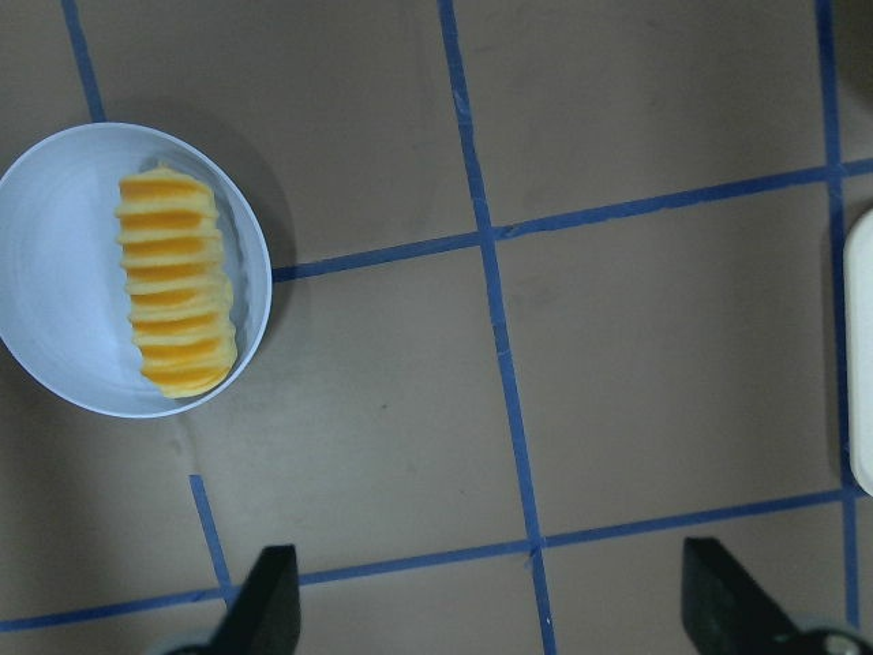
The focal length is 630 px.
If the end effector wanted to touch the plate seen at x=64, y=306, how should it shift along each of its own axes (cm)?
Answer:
left: 28.0 cm, up: 4.0 cm, forward: 29.7 cm
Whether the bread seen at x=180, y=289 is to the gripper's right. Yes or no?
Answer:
no
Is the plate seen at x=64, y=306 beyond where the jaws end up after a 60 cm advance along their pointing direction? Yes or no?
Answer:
no
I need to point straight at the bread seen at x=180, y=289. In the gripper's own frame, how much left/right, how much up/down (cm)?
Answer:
left: 18.0 cm, up: 5.4 cm
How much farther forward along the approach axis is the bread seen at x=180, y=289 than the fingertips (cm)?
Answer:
around 25.6 cm
